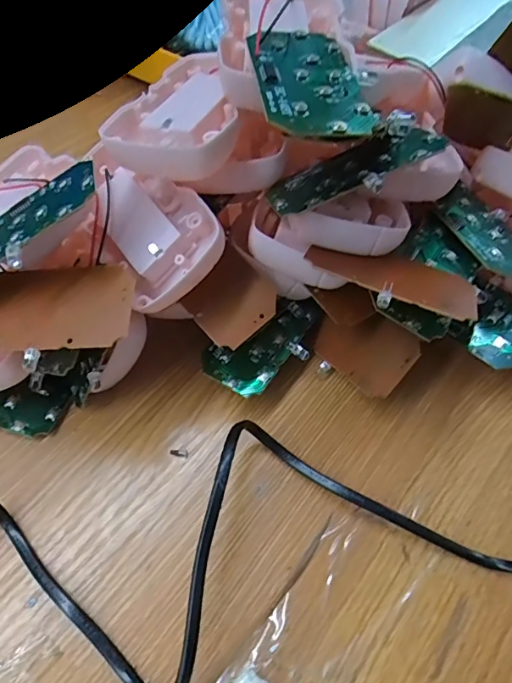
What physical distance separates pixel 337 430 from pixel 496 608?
9.9 centimetres

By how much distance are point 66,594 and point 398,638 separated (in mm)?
135

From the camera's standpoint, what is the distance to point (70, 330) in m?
0.188

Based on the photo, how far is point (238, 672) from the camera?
7.18 inches

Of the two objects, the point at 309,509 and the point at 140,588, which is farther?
the point at 309,509

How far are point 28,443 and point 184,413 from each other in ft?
0.248

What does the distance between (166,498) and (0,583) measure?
74mm

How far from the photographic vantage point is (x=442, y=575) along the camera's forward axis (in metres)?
0.207

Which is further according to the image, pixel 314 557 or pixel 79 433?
pixel 79 433

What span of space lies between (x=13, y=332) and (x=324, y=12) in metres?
0.199

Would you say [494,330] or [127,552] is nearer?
[127,552]

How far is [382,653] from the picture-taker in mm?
190

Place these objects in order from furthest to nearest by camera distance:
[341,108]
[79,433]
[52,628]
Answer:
[79,433] → [52,628] → [341,108]

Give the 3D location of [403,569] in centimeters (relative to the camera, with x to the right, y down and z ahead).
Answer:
(6.4, 9.9, 20.8)

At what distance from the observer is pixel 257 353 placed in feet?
0.801

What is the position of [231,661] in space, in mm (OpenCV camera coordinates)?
(-9, 125, 186)

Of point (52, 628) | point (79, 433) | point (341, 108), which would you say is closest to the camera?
point (341, 108)

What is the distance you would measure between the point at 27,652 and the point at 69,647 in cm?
1.5

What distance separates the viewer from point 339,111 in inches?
6.49

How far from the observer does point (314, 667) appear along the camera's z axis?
185 millimetres

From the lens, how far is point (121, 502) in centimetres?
21.8

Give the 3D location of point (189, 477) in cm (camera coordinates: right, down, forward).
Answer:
(-3.2, 6.5, 22.7)

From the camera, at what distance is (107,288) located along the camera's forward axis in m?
0.196
